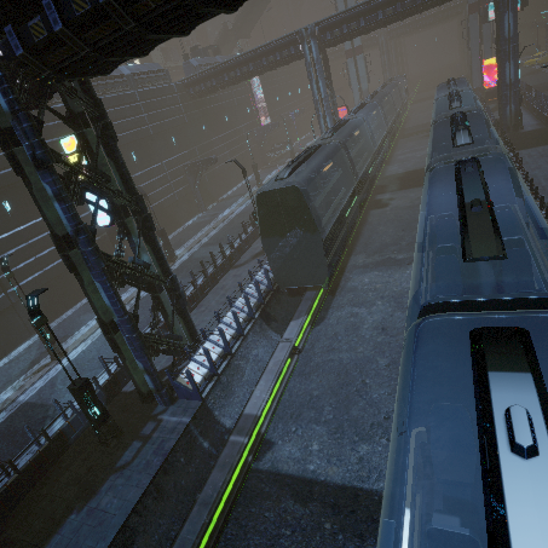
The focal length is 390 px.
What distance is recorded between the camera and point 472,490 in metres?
5.00

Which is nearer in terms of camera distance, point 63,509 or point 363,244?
point 63,509

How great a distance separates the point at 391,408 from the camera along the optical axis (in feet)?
39.4

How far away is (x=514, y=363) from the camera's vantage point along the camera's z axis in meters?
4.18

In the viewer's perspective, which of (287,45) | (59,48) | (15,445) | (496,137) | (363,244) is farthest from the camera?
(287,45)

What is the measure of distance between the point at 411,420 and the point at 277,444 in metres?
6.00

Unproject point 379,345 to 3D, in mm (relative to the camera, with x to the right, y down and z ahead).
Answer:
(3851, 2690, 14802)

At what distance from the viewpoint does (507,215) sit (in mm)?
9694

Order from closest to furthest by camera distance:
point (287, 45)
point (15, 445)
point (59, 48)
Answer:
point (59, 48) < point (15, 445) < point (287, 45)

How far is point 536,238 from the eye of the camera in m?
15.6

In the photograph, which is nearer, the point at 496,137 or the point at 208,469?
the point at 208,469

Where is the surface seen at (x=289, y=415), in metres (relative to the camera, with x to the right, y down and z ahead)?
(0.46, 4.68, 12.73)

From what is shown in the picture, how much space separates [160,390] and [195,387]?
1233 millimetres

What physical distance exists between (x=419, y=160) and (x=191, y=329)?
30.4 m

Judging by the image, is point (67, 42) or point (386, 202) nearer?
point (67, 42)

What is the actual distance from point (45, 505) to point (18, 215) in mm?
17690

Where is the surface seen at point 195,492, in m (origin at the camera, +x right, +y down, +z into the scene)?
(-2.28, 6.25, 10.68)

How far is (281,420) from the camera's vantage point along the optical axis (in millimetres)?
12621

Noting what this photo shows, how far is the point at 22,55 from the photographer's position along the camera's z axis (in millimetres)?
8138

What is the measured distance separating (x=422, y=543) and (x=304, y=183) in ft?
55.4

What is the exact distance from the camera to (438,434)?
5.16m

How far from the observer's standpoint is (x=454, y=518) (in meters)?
4.43

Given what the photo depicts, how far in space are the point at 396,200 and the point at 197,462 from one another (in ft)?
76.8
